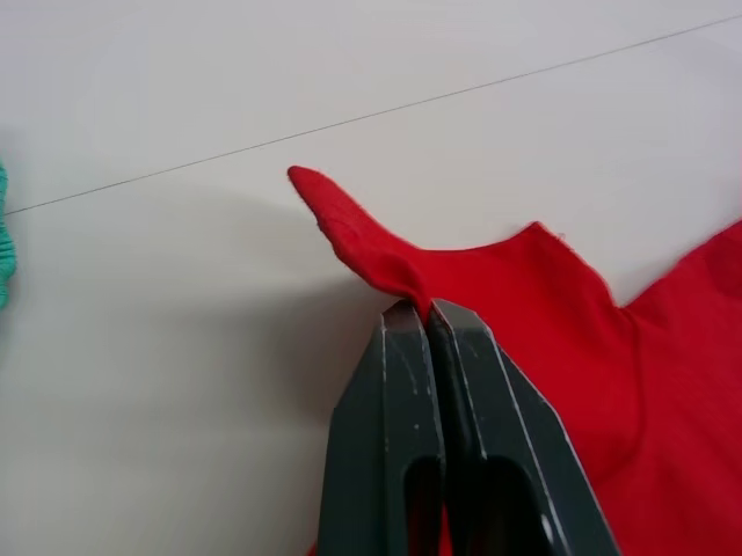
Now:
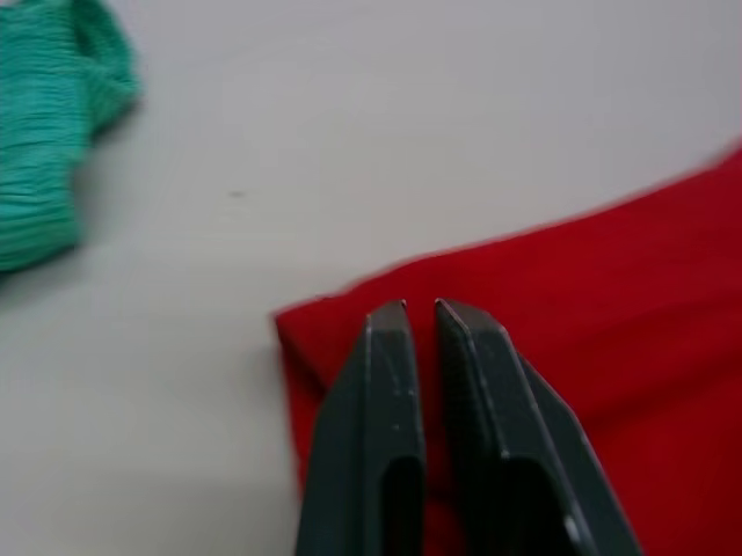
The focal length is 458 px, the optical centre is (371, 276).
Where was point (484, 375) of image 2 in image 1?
on the gripper
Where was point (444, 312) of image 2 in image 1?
on the gripper
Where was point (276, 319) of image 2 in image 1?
moved
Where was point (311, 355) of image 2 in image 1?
moved
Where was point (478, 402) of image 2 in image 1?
on the gripper
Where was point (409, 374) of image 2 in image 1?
on the gripper
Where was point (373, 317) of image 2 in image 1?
on the gripper
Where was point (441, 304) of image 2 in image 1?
on the gripper
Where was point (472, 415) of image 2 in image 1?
on the gripper
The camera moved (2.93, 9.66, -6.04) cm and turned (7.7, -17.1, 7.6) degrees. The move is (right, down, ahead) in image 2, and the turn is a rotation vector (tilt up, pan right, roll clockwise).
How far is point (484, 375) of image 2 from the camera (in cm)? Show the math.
Same point in image 1: it moves with the camera, so can't triangulate
Depth by eye ≈ 6.5 cm
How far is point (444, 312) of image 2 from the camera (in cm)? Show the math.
Same point in image 1: it moves with the camera, so can't triangulate
Depth by eye ≈ 8.3 cm
